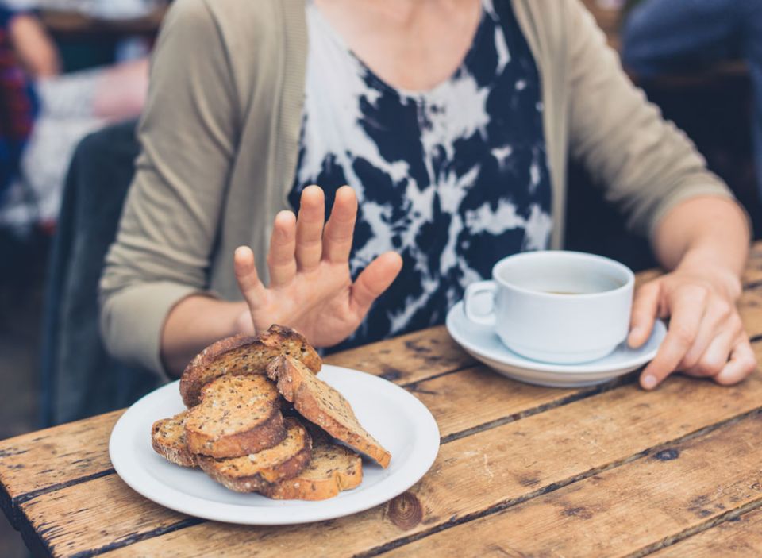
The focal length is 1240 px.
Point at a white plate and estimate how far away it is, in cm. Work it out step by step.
Pixel: (259, 509)
Edge pixels: (118, 471), (437, 443)
Apparent span = sqrt((437 - 118)^2 + (471 - 443)^2) = 320 px
Actual span ≈ 21.3 cm
Depth = focal length * actual span / apparent span = 1240 * 21.3 / 320 = 82.5 cm
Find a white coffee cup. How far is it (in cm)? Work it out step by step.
Pixel: (556, 305)
Edge pixels: (464, 300), (629, 308)
Apparent span = sqrt((629 - 464)^2 + (308 - 300)^2) = 165 px
Actual span ≈ 12.7 cm
Depth = focal length * actual span / apparent span = 1240 * 12.7 / 165 = 95.4 cm
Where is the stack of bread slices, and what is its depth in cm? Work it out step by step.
Pixel: (266, 421)
Edge pixels: (180, 390), (387, 463)
Apparent span = sqrt((387 - 180)^2 + (463 - 390)^2) = 219 px
Actual span ≈ 14.6 cm
Depth = focal length * actual span / apparent span = 1240 * 14.6 / 219 = 82.7 cm
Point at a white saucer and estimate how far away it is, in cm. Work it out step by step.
Pixel: (547, 371)
Edge pixels: (450, 334), (648, 361)
Apparent span = sqrt((648 - 450)^2 + (361 - 334)^2) = 200 px
Actual span ≈ 15.5 cm
Depth = focal length * actual span / apparent span = 1240 * 15.5 / 200 = 96.1 cm
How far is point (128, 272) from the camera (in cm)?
115.0
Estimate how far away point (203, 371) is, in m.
0.87
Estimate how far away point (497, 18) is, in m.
1.29
